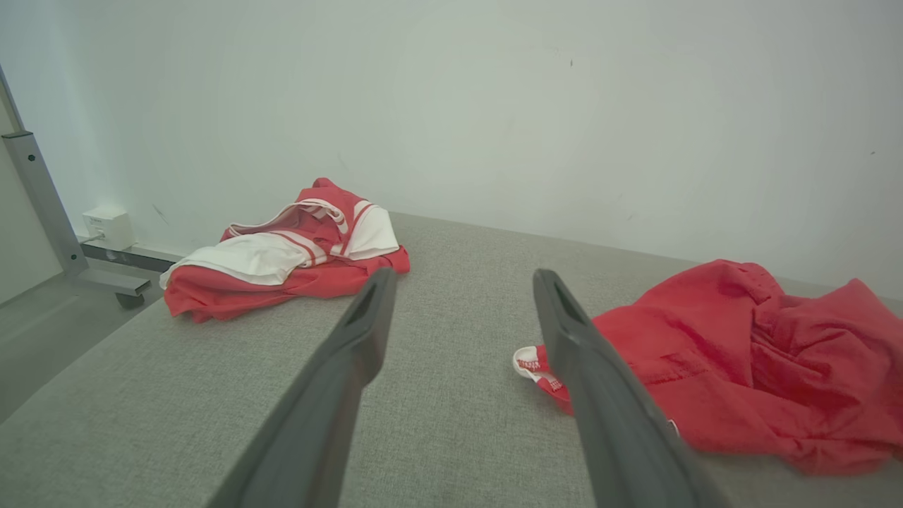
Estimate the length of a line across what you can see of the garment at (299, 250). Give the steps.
Physical size ~ 21.6 cm
Opposite edges: (168, 304), (387, 215)
Apparent size = sqrt((387 - 168)**2 + (304 - 215)**2) = 236 px
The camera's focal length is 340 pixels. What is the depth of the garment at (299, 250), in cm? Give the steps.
Distance from the camera = focal length * physical size / apparent size = 340 * 21.6 / 236 = 31.1 cm
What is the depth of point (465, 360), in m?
0.270
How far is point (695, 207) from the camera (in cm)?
63.7
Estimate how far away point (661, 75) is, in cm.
55.3
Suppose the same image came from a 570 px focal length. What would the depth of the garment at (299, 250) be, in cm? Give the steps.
Distance from the camera = focal length * physical size / apparent size = 570 * 21.6 / 236 = 52.2 cm
